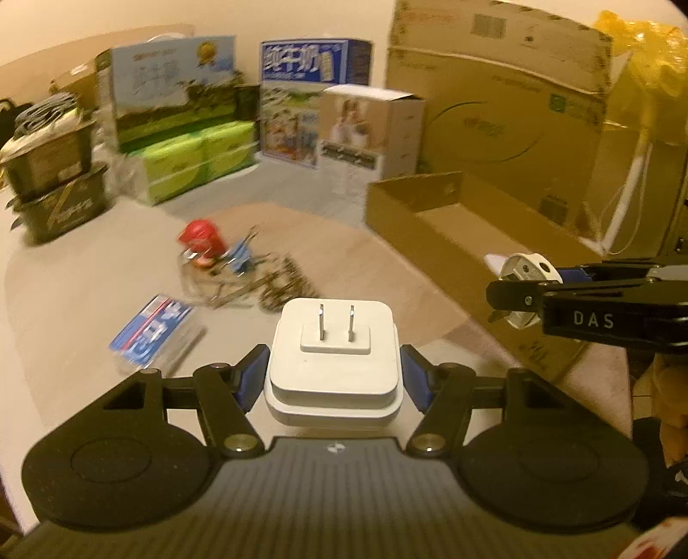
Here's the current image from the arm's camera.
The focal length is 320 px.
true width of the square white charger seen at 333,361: 5.3 centimeters
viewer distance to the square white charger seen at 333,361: 12.5 centimeters
